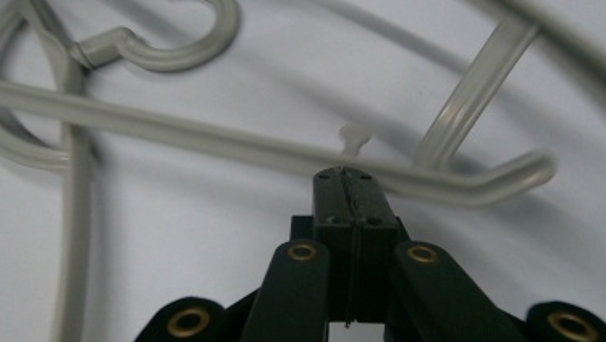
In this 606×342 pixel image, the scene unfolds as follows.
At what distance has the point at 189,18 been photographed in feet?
0.611

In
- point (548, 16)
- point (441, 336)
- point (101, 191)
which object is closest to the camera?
point (441, 336)

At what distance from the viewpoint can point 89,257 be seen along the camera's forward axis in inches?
5.42

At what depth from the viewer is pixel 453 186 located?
130mm

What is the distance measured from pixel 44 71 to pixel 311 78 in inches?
5.38

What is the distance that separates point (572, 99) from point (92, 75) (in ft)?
0.737

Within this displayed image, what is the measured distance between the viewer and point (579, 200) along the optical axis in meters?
0.133

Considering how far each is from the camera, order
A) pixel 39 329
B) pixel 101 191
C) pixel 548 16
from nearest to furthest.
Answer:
pixel 39 329 → pixel 101 191 → pixel 548 16

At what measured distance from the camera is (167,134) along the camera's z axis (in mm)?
158

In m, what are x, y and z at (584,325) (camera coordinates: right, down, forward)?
(0.043, 0.023, 0.053)

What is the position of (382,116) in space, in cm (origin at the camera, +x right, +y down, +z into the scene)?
(3.5, -2.4, 15.5)

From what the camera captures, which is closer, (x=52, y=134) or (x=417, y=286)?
(x=417, y=286)

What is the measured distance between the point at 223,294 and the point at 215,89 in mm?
93

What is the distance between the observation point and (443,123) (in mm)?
130

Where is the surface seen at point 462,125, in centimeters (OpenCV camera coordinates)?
(5.8, -1.7, 12.7)

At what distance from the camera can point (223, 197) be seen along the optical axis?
0.144 metres

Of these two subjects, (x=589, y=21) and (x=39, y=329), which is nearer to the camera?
(x=39, y=329)

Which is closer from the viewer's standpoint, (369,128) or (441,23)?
(369,128)

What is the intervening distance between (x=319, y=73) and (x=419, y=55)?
4.9 cm

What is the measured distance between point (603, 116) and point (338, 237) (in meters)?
0.145

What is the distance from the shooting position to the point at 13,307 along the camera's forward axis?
0.132 m

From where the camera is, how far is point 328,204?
3.28 inches

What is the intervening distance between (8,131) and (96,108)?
1.46 inches
